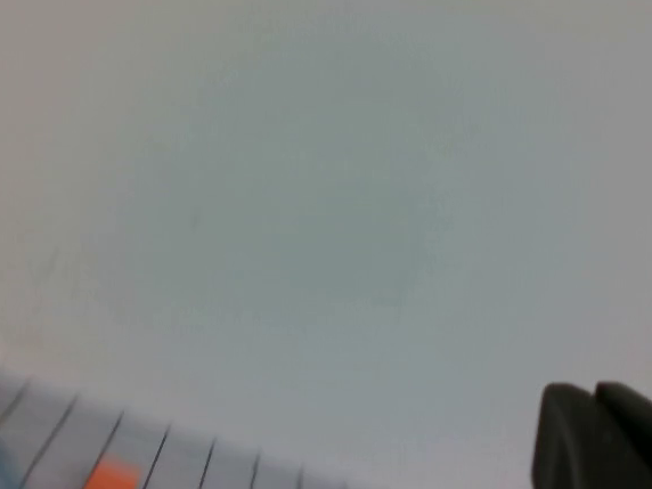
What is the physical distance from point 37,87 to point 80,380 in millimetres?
258

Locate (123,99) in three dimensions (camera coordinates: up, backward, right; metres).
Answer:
(0.112, -0.532, -0.157)

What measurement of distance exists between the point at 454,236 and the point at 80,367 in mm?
346

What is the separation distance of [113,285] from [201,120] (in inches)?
6.41

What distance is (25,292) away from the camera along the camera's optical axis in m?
0.584

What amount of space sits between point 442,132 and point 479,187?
5.5cm

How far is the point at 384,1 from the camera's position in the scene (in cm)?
51.4

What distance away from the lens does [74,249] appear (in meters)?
0.571

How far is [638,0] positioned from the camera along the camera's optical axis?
52.2 centimetres

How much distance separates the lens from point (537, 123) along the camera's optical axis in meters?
0.548

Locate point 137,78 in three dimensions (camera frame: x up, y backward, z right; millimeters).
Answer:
(128, -527, -145)

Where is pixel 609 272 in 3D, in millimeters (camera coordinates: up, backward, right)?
(-24, -591, 238)

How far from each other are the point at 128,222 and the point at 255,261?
4.32 inches

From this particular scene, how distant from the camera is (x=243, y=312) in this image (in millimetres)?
595

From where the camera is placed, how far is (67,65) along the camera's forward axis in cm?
52.3

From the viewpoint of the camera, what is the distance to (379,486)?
2.171 ft

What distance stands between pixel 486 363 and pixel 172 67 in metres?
0.366

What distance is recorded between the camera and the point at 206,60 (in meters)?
0.524
